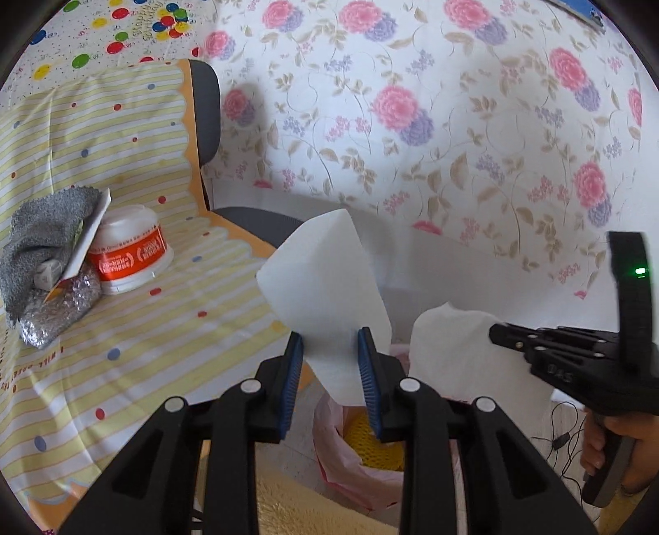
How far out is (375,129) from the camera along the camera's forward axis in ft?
1.659

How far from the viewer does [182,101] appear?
0.338 meters

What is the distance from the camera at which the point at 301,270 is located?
0.099 meters

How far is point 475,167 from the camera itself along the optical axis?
0.444 meters

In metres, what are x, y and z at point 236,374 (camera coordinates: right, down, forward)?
(-0.076, 0.079, 0.189)

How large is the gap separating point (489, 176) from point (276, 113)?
0.568m

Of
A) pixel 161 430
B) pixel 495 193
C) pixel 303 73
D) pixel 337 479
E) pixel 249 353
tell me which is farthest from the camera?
pixel 303 73

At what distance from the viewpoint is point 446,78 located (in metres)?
0.368

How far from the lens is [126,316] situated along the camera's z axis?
201 mm

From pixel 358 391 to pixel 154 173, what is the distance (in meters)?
0.476

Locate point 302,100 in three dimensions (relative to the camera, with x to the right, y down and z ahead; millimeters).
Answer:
(-68, -460, 538)

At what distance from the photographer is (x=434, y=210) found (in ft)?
1.770

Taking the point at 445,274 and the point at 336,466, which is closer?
the point at 336,466

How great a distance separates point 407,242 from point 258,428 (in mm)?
606

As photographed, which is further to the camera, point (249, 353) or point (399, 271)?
point (399, 271)

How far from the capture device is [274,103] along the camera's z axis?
0.574 meters

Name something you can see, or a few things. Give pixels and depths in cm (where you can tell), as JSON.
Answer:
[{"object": "pink-lined bin", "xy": [354, 465], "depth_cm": 27.2}, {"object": "stiff white sheet", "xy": [325, 284]}, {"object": "cup", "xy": [132, 255], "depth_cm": 23.4}, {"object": "draped chair", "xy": [206, 111], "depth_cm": 38.1}]

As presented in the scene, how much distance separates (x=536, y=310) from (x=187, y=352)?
754 mm
